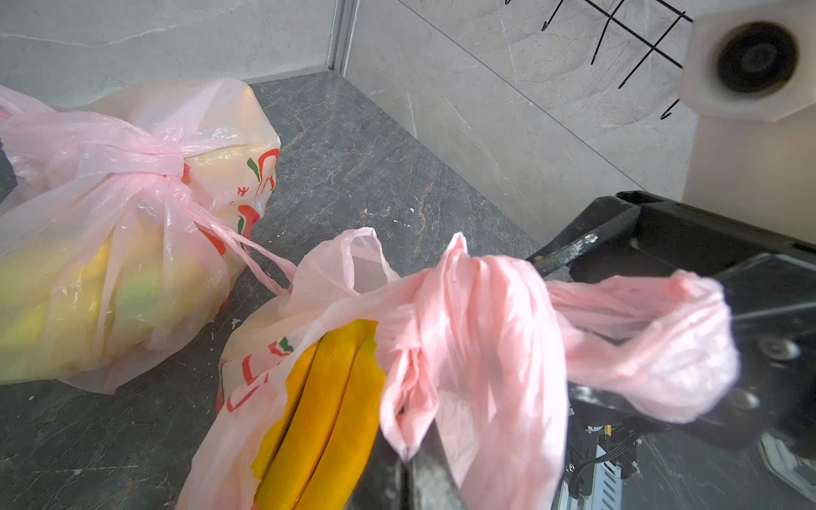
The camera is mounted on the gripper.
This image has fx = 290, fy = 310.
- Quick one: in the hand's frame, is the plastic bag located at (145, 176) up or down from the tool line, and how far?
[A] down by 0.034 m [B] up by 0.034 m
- [B]
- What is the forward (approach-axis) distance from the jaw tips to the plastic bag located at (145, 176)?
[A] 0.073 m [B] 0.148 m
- [B]
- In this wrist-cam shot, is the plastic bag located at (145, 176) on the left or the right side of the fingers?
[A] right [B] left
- [B]
